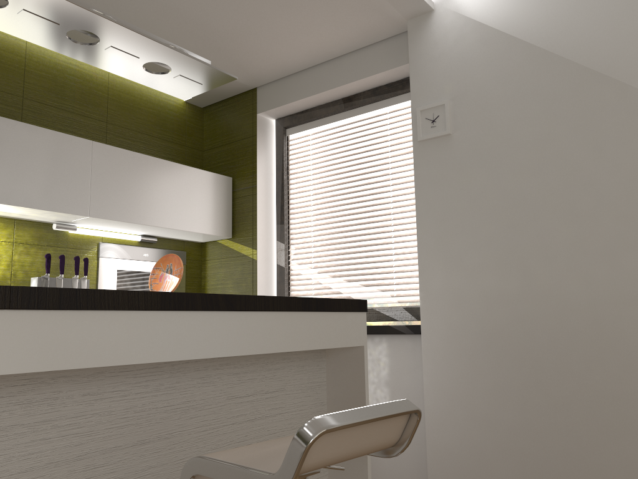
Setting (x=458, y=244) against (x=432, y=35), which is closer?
(x=458, y=244)

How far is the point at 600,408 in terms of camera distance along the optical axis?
2.25m

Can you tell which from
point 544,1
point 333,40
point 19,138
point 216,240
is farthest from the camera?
point 216,240

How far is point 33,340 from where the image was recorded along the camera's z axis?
1272mm

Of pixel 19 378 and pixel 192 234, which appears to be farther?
pixel 192 234

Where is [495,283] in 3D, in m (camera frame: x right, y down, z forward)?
(0.82, 0.20, 2.57)

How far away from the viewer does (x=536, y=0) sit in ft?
8.53

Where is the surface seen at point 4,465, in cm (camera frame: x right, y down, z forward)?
(-79, 57, 138)

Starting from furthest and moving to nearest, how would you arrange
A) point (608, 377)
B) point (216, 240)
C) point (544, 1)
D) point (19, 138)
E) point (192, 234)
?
point (216, 240) → point (192, 234) → point (19, 138) → point (544, 1) → point (608, 377)

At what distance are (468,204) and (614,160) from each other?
658 millimetres

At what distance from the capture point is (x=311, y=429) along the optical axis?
1064mm

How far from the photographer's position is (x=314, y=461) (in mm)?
1132

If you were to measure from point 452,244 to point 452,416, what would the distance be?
0.82 m

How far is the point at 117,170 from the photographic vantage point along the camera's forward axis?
10.4 ft

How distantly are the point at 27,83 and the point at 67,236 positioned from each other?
90 centimetres

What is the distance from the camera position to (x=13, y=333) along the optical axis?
1.24 m

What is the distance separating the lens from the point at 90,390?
1582mm

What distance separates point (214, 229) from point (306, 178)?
8917 mm

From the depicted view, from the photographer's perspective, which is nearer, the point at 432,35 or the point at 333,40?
the point at 432,35

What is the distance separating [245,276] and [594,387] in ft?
7.27

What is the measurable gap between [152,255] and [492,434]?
2.36 m

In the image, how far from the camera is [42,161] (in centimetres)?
284

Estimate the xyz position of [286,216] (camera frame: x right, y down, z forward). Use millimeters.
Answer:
(-221, -157, 3802)
